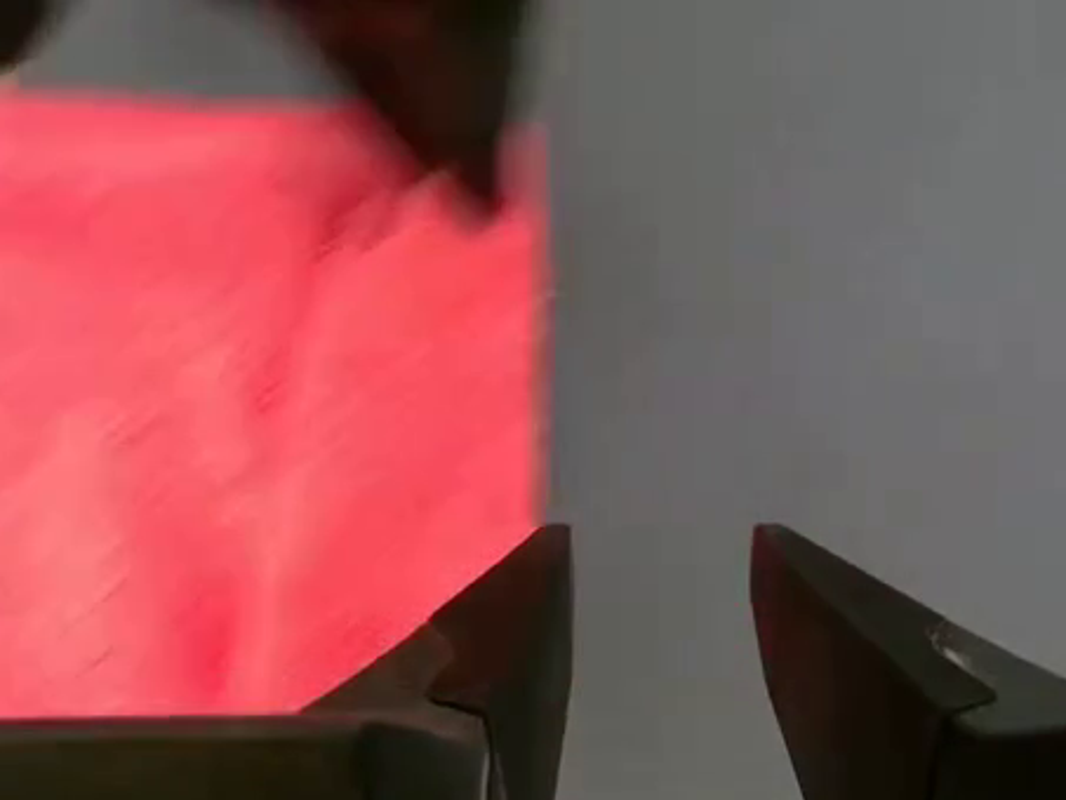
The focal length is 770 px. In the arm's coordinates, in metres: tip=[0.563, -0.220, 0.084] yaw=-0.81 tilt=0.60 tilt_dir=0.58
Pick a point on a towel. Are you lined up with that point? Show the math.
Towel: at (184, 403)
Spot straight below the gripper: (595, 585)
Error right in the picture ~ -0.096 m
Error up in the picture ~ 0.040 m
Picture right, in the arm's axes = (cos(yaw), sin(yaw)) = (cos(-0.81), sin(-0.81)) = (0.689, -0.724)
Picture up, in the arm's axes = (-sin(yaw), cos(yaw)) = (0.724, 0.689)
Move = error right * picture right + error up * picture up = -0.096 * (0.689, -0.724) + 0.040 * (0.724, 0.689) = (-0.037, 0.097) m
Target = tip + move = (0.563, -0.220) + (-0.037, 0.097) = (0.526, -0.123) m
Length of the move = sqrt((-0.037)**2 + 0.097**2) = 0.104 m
Lined up (within 0.02 m)? 0.104 >= 0.02, so no
